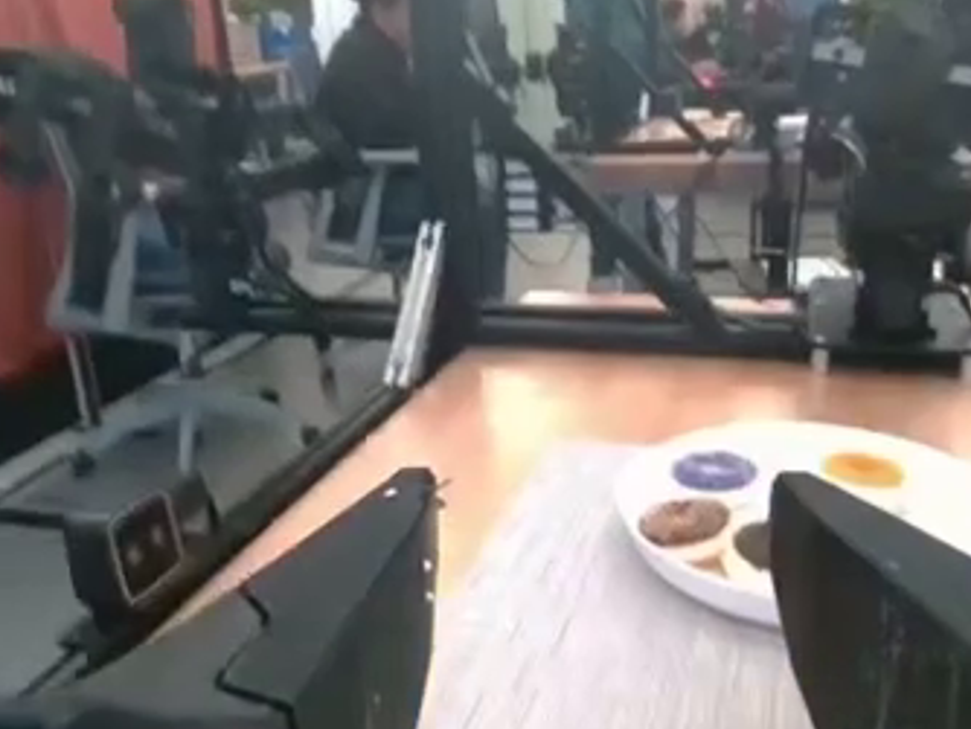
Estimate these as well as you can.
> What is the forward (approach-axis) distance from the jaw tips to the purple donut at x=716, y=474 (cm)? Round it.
Close to 38 centimetres.
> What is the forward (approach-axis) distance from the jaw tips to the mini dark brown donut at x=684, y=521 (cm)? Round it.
Close to 32 centimetres.
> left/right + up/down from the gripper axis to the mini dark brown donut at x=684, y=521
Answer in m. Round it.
It's 0.08 metres right and 0.18 metres down.
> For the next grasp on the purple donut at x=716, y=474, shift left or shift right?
Right for the purple donut at x=716, y=474.
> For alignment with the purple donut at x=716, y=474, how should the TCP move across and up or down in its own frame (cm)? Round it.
Move 11 centimetres right and 18 centimetres down.
